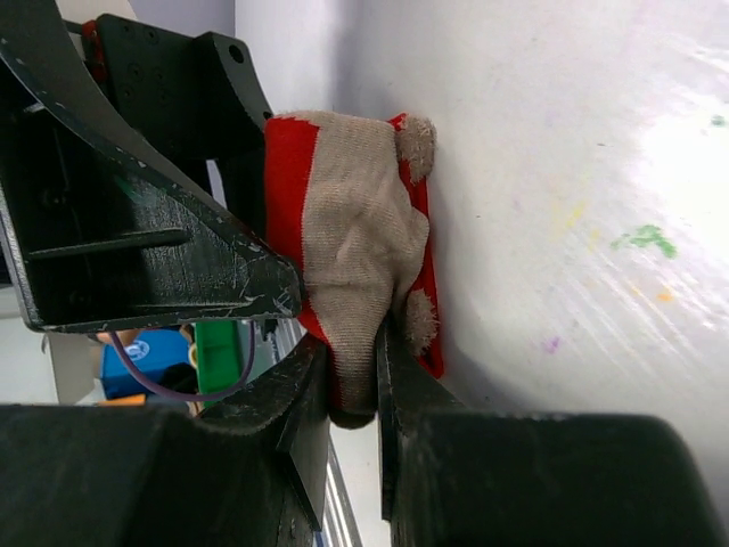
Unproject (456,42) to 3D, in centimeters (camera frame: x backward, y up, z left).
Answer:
(-11.0, 5.7, -2.0)

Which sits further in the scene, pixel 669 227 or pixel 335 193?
pixel 335 193

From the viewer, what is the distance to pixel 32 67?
0.110 meters

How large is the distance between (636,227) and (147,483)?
0.073 metres

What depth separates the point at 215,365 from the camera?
717 mm

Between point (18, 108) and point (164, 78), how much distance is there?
0.059 metres

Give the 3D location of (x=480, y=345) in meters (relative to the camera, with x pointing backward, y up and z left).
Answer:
(-0.113, -0.019, -0.027)

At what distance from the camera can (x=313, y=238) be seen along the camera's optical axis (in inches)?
4.69

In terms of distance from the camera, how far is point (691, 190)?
0.062 m

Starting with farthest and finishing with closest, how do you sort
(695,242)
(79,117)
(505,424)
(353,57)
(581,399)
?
(353,57)
(79,117)
(581,399)
(695,242)
(505,424)

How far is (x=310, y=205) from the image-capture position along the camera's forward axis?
0.118 m

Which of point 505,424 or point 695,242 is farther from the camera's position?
point 695,242

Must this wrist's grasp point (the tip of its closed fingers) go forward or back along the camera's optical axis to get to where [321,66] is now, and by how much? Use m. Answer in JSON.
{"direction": "forward", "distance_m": 0.064}

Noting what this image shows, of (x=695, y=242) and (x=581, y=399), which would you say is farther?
(x=581, y=399)

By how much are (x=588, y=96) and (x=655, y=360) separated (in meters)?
0.045

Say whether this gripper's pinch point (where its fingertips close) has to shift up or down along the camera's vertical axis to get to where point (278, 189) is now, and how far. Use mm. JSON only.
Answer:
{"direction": "up", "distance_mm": 41}

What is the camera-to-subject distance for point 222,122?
0.595ft

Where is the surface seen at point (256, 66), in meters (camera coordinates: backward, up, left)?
(-0.394, 0.181, 0.104)

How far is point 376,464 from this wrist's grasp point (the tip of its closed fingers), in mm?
80

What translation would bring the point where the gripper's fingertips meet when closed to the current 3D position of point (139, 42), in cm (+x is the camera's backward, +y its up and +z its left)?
(-1.3, 10.2, 8.1)

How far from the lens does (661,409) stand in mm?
69

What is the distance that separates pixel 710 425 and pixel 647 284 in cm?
2.1

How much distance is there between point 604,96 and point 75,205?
0.471ft

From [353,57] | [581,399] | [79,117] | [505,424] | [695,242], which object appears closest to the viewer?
[505,424]

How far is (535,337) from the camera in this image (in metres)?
0.093

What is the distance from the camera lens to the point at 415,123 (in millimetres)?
126
